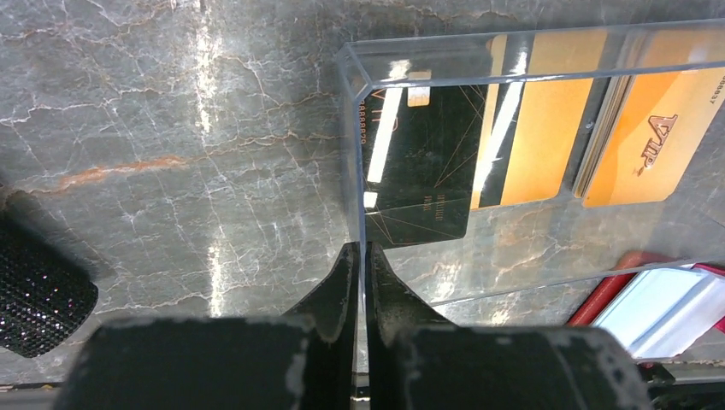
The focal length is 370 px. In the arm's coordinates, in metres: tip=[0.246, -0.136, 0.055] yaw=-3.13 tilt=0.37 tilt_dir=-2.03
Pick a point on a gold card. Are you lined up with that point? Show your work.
Gold card: at (673, 102)
Where the gripper would land: (350, 203)
Error right in the picture ≈ 0.151 m
Error up in the picture ≈ 0.046 m
Picture right, in the arm's axes = (cos(yaw), sin(yaw)) = (cos(-3.13), sin(-3.13)) = (-1.000, -0.012)
Picture up, in the arm's axes = (-sin(yaw), cos(yaw)) = (0.012, -1.000)
Move = error right × picture right + error up × picture up = 0.151 × (-1.000, -0.012) + 0.046 × (0.012, -1.000) = (-0.150, -0.048) m
Goal = tip + move = (0.246, -0.136) + (-0.150, -0.048) = (0.096, -0.184) m
Distance to move = √((-0.150)² + (-0.048)²) = 0.157 m
Lined up (within 0.02 m)? 0.157 ≥ 0.02, so no
